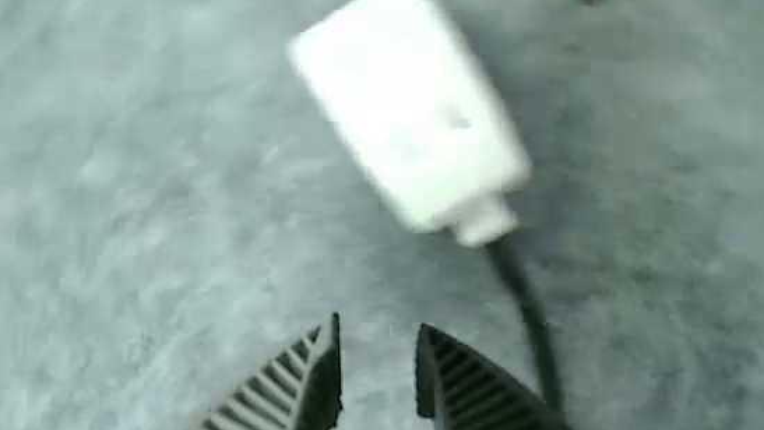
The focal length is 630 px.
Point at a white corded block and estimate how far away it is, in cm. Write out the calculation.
Pixel: (401, 85)
Edge pixels: (349, 5), (498, 236)
Span in pixels = √((498 - 349)² + (236 - 5)²) = 275 px
Actual span ≈ 5.3 cm
Depth = focal length · actual span / span in pixels = 630 · 5.3 / 275 = 12.1 cm
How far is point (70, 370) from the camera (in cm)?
14.8
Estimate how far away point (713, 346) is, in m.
0.133
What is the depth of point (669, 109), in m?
0.132
